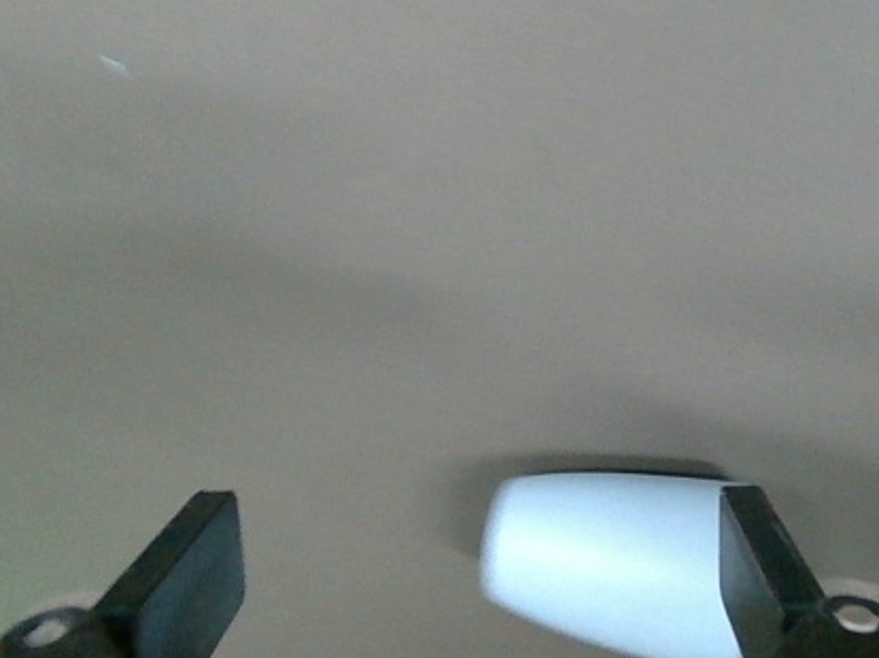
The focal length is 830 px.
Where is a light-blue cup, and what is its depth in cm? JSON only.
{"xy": [601, 563], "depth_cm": 33.5}
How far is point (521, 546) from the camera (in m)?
0.34
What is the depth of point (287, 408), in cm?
40.3
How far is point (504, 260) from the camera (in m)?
0.37
